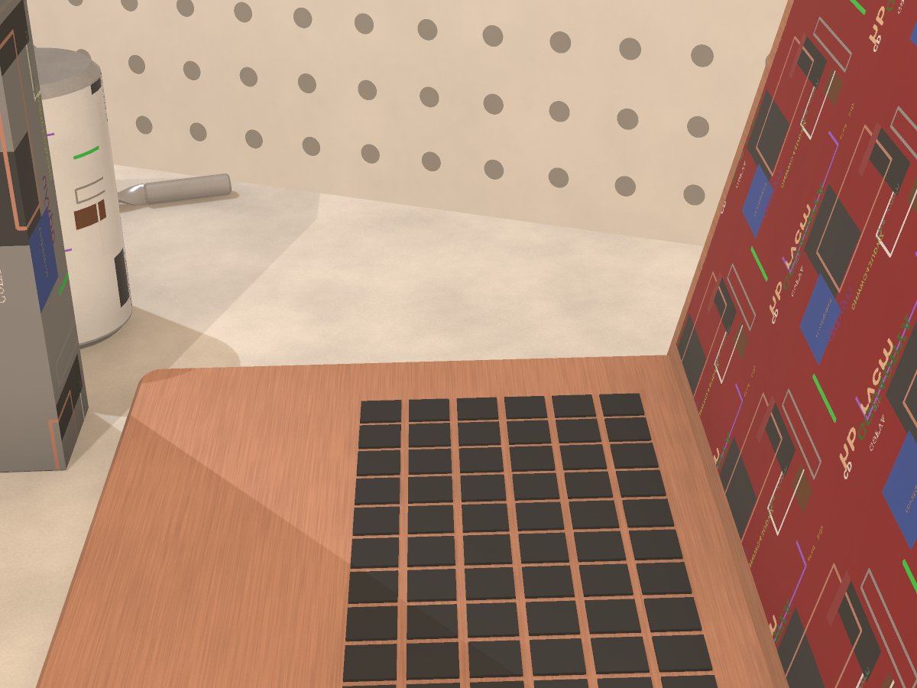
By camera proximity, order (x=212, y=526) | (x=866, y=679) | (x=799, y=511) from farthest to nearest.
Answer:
(x=212, y=526), (x=799, y=511), (x=866, y=679)

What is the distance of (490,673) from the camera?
0.45 meters

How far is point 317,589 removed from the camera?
491mm

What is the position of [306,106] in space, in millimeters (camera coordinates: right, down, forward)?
(-114, -178, 1129)

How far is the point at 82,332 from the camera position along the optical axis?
0.66m

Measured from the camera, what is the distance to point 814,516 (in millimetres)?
438

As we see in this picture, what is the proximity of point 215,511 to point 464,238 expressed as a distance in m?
0.28

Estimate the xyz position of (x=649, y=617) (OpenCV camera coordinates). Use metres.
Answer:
(0.060, 0.086, 0.474)

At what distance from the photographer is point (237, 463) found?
1.840 ft

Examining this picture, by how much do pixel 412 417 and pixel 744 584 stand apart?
15.8 cm

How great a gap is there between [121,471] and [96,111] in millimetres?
168

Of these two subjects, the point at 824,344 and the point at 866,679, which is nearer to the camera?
the point at 866,679

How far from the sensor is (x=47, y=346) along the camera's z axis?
1.830 ft

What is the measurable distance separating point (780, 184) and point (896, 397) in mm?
147

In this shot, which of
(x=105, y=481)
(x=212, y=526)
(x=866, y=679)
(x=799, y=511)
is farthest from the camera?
(x=105, y=481)

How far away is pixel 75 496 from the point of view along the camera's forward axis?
56.5 centimetres

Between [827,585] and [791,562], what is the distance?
1.17 inches

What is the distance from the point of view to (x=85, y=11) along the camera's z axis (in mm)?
1167

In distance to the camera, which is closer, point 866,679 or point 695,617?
point 866,679

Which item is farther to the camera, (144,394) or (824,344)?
(144,394)

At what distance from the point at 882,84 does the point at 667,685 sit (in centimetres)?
19.1

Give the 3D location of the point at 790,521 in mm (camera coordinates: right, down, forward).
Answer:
(101, 54, 456)

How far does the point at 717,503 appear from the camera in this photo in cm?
52.8
